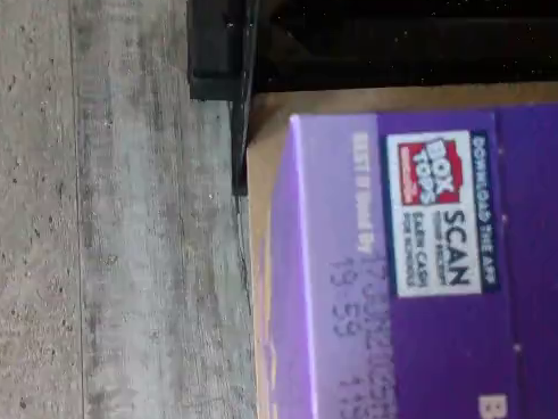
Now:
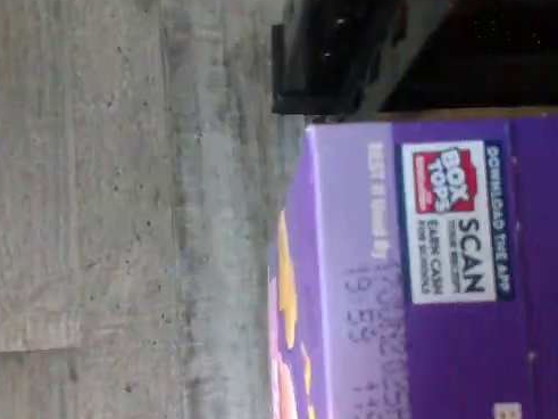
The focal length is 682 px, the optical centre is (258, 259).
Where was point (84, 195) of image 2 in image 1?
out of view
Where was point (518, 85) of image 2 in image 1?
[436, 56]
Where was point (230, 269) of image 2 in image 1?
[141, 270]
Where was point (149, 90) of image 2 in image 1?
[54, 73]
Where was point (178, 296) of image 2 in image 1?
[82, 301]
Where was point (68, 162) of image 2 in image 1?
out of view
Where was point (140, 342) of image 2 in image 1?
[37, 351]
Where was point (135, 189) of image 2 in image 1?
[37, 181]
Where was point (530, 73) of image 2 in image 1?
[447, 40]
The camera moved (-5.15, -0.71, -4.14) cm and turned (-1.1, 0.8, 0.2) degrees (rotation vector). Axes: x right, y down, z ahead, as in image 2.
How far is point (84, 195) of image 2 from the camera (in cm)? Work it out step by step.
Match in image 1: out of view, so can't triangulate
Estimated depth ≈ 40.9 cm
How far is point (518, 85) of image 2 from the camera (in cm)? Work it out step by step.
Match in image 1: (436, 56)
Lens distortion: small
With the camera's turn undone = (436, 56) rotated by (1.1, -0.8, -0.2) degrees = (426, 42)
Parallax in x = 426 - 518 = -92 px
Pixels from centre = 426 - 258 = 168 px
Depth = (focal length × move right - pixels from centre × move ahead) / parallax = (682 × (-5.15) - 168 × (-4.14)) / (-92) = (-3512.3 - (-695.52)) / (-92) = -2816.78 / (-92) = 30.6 cm
